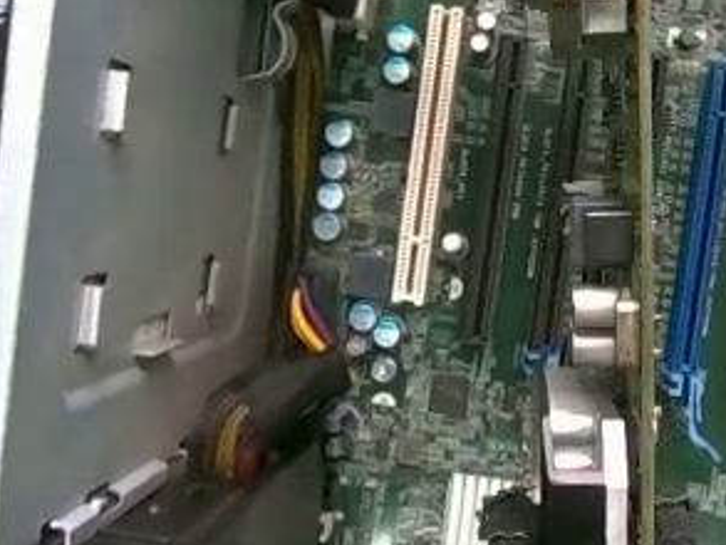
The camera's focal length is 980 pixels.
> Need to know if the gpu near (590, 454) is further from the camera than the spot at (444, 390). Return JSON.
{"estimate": false}
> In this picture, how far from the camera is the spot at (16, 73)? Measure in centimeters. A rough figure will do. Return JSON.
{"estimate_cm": 16}
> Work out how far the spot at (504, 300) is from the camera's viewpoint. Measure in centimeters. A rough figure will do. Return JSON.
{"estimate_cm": 29}
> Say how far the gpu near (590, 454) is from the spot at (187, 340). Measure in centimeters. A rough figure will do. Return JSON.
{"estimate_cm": 13}
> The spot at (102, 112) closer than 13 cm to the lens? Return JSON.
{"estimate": false}
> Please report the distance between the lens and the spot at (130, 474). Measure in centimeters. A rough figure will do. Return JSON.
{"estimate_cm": 21}
